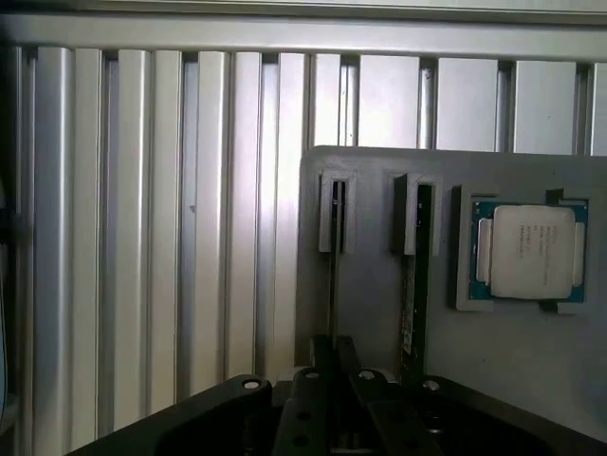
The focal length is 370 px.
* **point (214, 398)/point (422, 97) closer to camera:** point (214, 398)
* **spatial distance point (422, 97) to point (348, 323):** 0.120 meters
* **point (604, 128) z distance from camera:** 0.189 meters
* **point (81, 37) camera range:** 0.185 meters
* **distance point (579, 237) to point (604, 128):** 0.063 meters
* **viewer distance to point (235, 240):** 0.188 meters
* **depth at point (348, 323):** 0.183 meters
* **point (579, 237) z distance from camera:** 0.171 meters
